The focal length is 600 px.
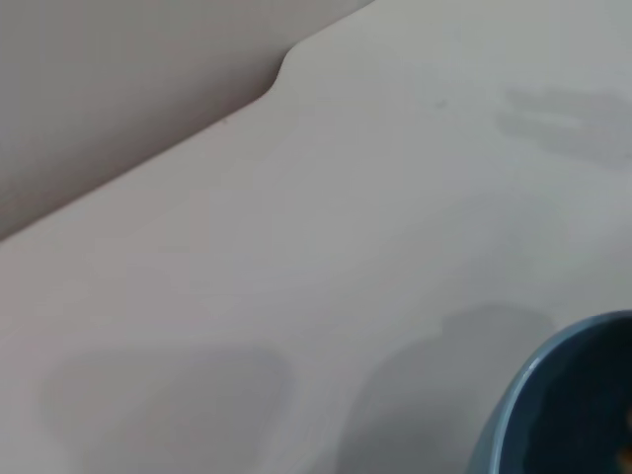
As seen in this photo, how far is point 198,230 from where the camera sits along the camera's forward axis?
316 mm

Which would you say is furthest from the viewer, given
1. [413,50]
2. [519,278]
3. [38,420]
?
[413,50]

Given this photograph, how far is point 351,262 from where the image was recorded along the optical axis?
31.4 centimetres

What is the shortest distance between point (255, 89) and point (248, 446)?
240 millimetres

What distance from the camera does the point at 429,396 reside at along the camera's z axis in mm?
276

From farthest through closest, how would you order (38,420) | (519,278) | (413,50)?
(413,50) > (519,278) > (38,420)

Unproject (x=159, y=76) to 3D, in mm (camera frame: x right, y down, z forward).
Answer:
(-82, -89, 331)

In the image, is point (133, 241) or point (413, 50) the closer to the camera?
point (133, 241)

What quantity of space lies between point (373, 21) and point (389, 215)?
0.565 ft

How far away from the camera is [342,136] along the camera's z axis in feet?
1.20

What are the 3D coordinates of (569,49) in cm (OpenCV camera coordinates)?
(18.5, -13.5, 43.2)

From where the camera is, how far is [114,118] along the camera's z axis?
32.8 cm

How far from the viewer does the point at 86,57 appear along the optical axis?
287 mm

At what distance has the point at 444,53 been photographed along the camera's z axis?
16.48 inches

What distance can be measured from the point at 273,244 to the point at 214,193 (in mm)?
46

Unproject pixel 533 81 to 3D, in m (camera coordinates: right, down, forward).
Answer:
(0.151, -0.107, 0.409)

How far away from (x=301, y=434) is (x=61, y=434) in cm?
10.0

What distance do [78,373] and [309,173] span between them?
0.16 metres

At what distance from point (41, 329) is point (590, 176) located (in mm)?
313

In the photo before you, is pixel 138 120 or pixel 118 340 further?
pixel 138 120

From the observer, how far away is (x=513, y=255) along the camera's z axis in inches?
12.84

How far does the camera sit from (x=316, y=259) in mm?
313
